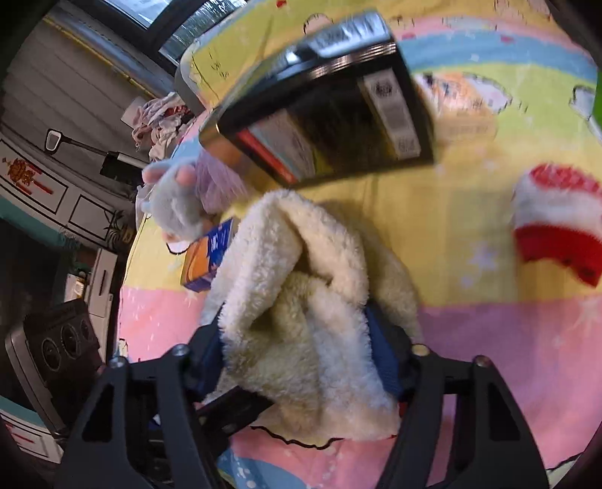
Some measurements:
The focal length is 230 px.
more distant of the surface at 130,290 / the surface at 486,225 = surface at 130,290
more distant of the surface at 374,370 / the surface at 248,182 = surface at 248,182
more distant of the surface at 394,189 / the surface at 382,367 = surface at 394,189
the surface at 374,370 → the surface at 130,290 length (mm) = 438
